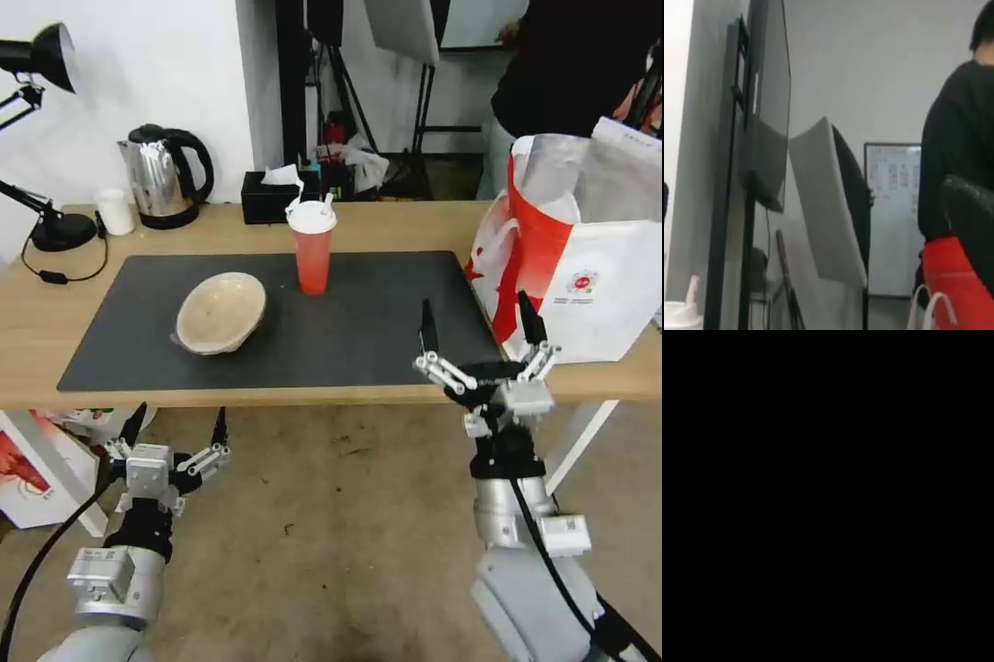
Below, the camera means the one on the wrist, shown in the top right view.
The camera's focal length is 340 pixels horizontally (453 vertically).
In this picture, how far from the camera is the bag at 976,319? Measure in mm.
That's 324 mm.
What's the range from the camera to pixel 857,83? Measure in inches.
130.0 in, roughly.
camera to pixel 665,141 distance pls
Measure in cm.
That's 86.1 cm.
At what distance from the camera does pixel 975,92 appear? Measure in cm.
Close to 98.0 cm.
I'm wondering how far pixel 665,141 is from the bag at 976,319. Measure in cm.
The distance is about 80.4 cm.
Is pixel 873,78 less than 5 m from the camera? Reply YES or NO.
YES
